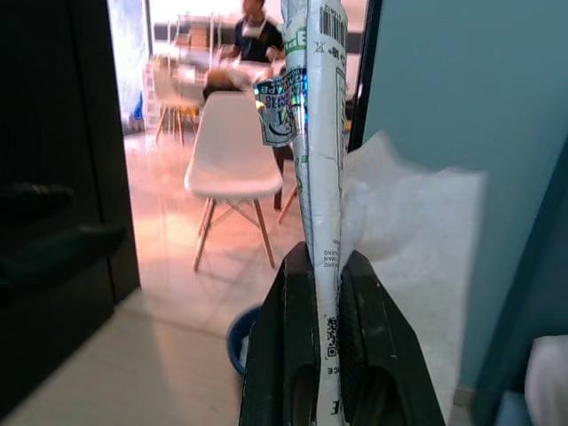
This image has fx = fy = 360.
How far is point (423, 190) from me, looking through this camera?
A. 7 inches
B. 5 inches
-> B.
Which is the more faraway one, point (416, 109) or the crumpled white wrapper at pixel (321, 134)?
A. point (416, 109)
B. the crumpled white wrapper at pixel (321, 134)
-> A.
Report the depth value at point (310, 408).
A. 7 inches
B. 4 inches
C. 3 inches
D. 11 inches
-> C.
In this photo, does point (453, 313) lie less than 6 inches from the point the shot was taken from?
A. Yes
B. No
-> A.
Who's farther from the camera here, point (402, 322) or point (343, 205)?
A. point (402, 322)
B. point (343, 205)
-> B.
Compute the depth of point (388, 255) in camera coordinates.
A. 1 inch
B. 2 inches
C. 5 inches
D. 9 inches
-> C.
